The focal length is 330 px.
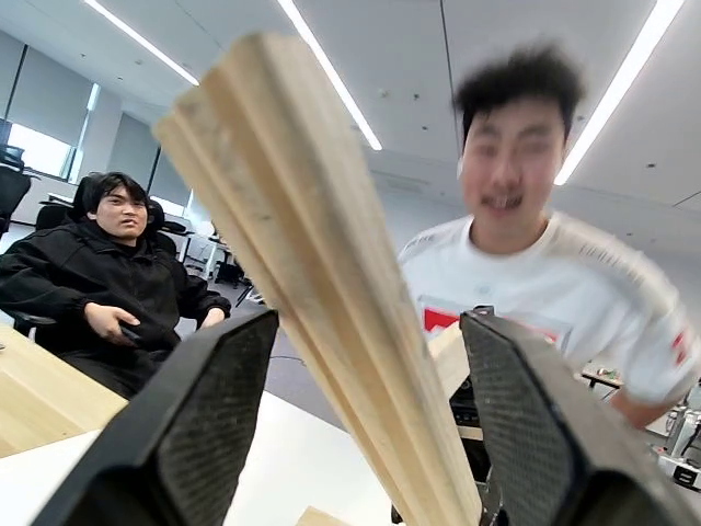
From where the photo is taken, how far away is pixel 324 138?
0.280ft

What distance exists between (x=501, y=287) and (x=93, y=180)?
1.340m

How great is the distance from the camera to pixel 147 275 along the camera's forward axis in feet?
3.851

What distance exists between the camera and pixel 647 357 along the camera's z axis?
0.525 metres

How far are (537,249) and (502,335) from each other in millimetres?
554

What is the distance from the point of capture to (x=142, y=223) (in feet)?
3.905

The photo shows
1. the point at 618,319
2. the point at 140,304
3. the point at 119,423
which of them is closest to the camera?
the point at 119,423

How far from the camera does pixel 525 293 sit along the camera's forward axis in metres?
0.561

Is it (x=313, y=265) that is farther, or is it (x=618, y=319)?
(x=618, y=319)

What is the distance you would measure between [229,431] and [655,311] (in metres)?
0.647

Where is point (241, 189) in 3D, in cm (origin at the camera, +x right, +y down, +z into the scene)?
(-3.1, -2.5, 8.4)

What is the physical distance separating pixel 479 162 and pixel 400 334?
49.5cm

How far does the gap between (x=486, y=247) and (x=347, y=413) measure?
536 millimetres

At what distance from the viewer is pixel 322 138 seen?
85mm

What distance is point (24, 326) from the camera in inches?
37.24

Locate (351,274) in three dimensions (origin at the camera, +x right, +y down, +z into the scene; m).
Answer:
(-0.003, -0.004, 0.092)

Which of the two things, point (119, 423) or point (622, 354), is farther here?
point (622, 354)

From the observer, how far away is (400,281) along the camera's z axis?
4.20 inches

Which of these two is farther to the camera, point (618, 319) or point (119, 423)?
point (618, 319)

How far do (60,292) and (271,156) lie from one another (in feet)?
3.954

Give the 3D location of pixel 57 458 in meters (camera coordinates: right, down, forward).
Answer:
(-0.369, 0.204, 0.396)

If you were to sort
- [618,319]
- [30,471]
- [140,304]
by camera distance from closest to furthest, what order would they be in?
[30,471] → [618,319] → [140,304]

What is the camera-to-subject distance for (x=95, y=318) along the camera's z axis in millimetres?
956
